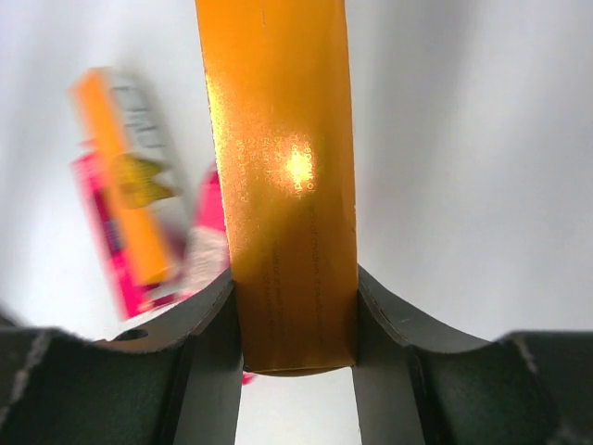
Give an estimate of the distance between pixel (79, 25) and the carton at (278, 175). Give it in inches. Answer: 16.2 inches
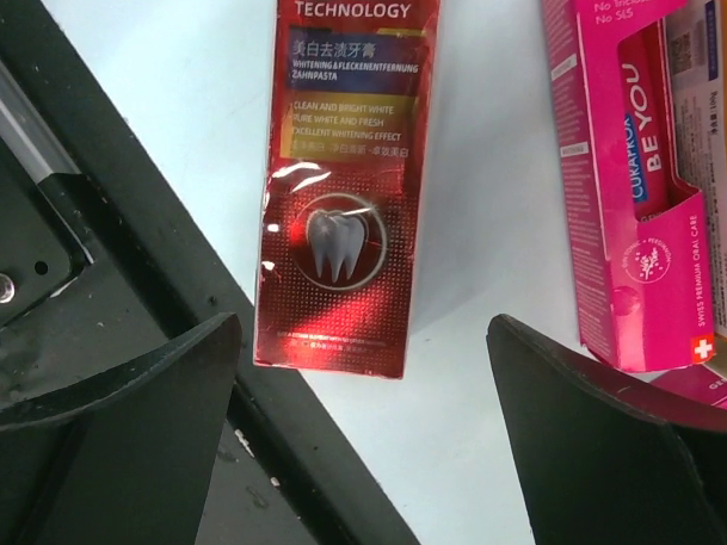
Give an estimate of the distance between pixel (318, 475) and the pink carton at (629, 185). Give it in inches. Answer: 7.4 inches
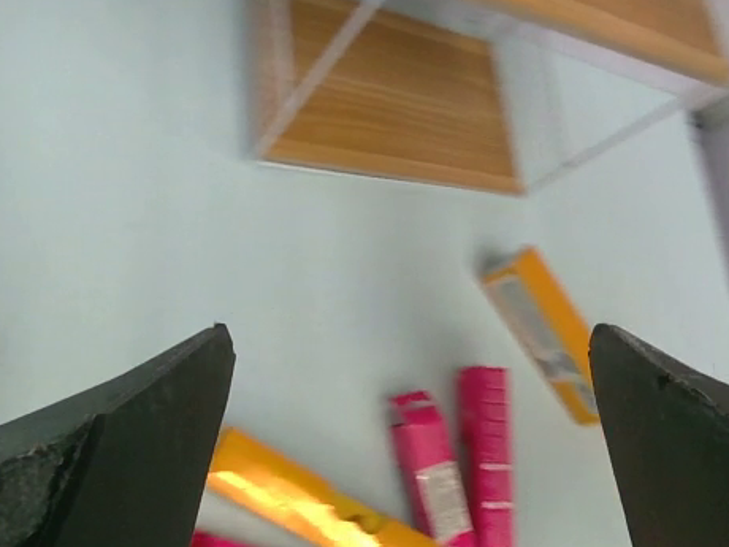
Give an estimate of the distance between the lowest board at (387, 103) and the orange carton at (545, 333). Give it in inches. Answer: 10.7 inches
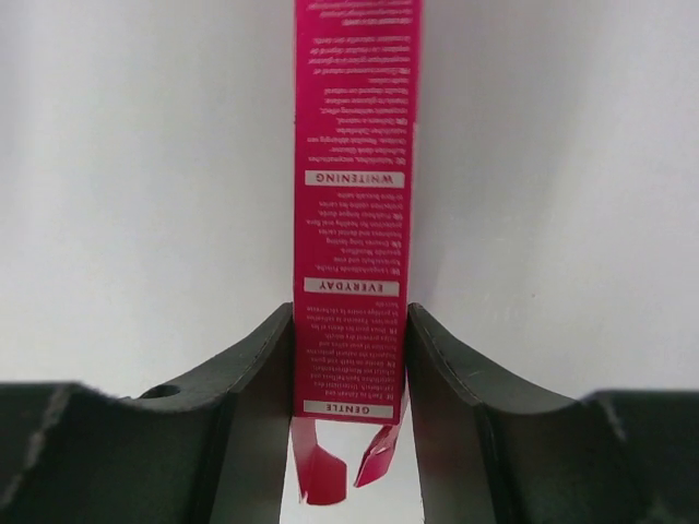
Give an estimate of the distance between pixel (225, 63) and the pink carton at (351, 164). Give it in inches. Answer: 3.0 inches
